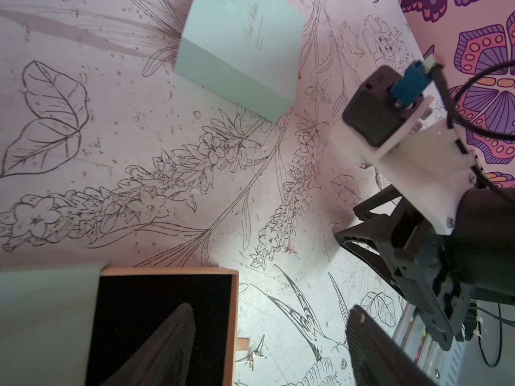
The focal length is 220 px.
> how far sideways is the jewelry box at pixel (29,323) from the tool tip
(Unit: cm) Count left as positive.
9.5
